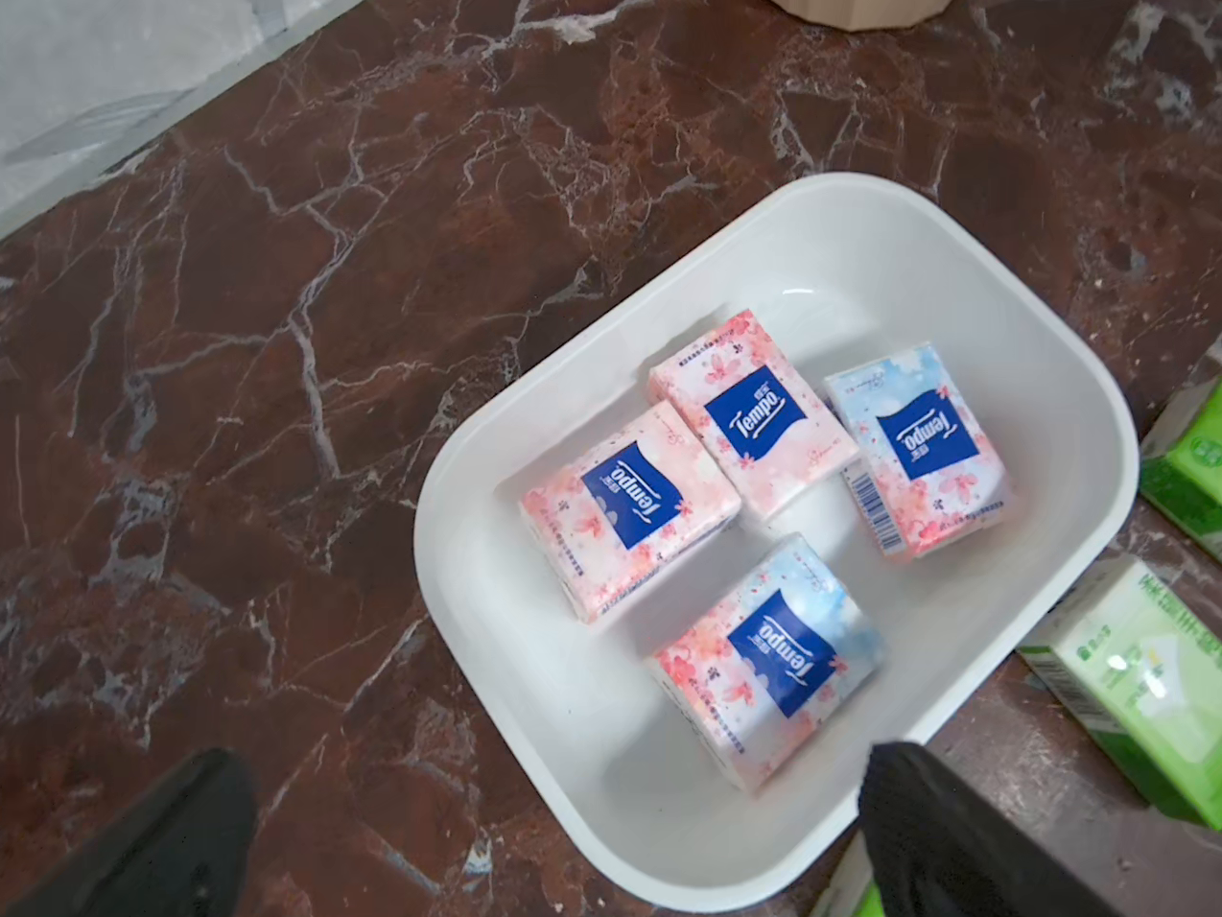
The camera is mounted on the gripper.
Does the pink packet near x=645, y=494 come in narrower than 10 centimeters? Write 1 for yes and 0 for no.
Answer:
1
Taking the pink packet near x=645, y=494 as the fixed target, in which direction, right or left, must the green packet near x=1168, y=701 travel within the frame?
Answer:
left
In the camera view, which way is the box near x=926, y=478 from the pink packet near x=645, y=494: left or right?
Answer:
right
Moving the green packet near x=1168, y=701 toward the box near x=926, y=478: up or down, as seen in the picture?
Answer:
up
Going by the picture alone, is the pink packet near x=645, y=494 up or down from the green packet near x=1168, y=701? One word.
Answer:
up
